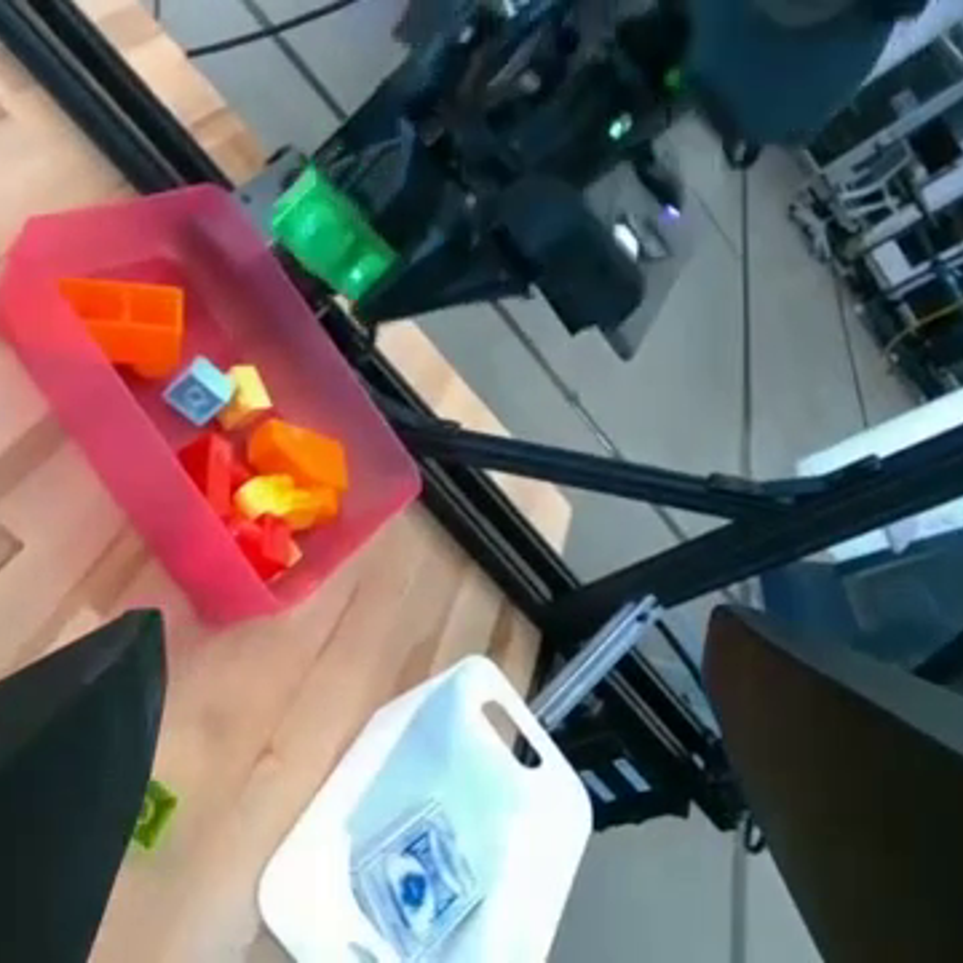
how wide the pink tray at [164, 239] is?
Approximately 10.2 inches.

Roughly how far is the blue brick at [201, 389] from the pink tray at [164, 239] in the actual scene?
Approximately 5.2 inches.

